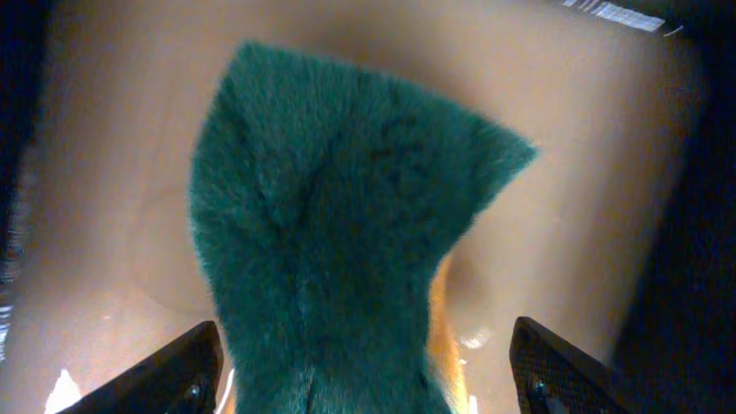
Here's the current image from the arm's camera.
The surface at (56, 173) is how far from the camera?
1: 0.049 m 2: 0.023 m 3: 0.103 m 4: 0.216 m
3: 0.103 m
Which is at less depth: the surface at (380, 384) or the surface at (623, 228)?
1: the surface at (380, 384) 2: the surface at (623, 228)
1: the surface at (380, 384)
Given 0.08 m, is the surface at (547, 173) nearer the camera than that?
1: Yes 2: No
2: No
